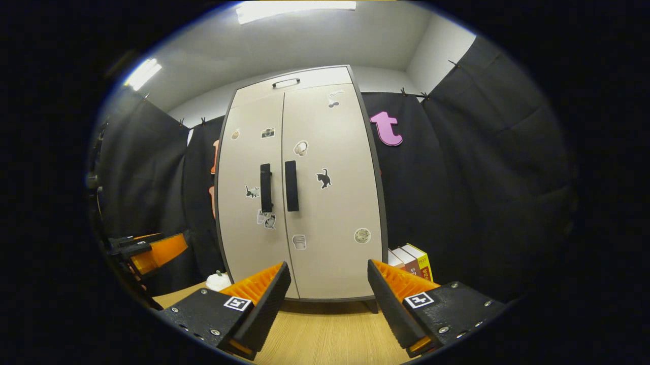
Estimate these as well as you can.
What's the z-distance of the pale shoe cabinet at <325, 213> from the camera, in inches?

16.6 inches

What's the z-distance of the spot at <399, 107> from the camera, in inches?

37.3 inches

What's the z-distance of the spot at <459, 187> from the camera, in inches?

27.1 inches

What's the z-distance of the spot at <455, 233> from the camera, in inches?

26.5 inches

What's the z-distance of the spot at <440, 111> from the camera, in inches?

31.3 inches

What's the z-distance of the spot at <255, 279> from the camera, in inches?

4.1 inches

